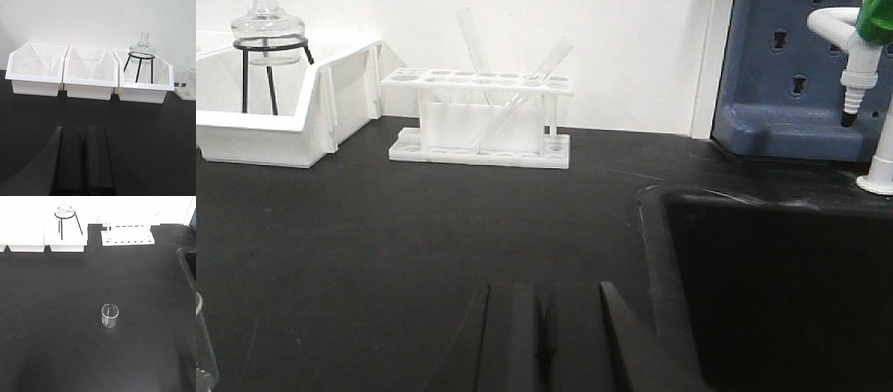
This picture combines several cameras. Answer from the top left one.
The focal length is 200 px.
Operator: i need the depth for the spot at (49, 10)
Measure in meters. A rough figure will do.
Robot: Around 0.67 meters.
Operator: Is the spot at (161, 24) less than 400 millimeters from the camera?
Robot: No.
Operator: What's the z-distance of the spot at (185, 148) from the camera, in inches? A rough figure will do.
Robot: Around 17 inches.
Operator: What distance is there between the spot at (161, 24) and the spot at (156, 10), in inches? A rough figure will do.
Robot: Around 2 inches.
